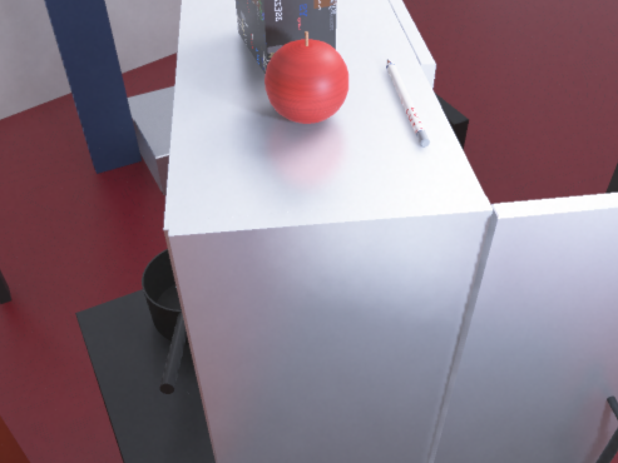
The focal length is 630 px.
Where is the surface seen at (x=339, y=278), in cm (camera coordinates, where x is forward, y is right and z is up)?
(45.2, 2.1, -3.4)

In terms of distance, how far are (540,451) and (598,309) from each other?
0.23 metres

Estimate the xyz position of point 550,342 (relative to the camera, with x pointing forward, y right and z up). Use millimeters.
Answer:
(526, 201, -92)

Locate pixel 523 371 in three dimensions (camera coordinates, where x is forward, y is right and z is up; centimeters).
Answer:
(55.1, 18.6, -12.2)

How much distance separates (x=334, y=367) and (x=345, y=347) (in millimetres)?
27

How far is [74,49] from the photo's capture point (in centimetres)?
259.9

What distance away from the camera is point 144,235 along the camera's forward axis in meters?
2.69

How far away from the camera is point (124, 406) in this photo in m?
1.05

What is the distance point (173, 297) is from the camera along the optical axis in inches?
47.87

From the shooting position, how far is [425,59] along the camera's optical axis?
0.58 metres

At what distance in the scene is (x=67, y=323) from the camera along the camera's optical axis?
2344 mm

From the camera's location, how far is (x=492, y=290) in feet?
1.54

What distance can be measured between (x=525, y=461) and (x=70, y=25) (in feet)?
8.03

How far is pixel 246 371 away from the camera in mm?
515

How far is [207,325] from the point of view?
1.546 feet

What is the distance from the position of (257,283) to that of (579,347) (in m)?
0.29
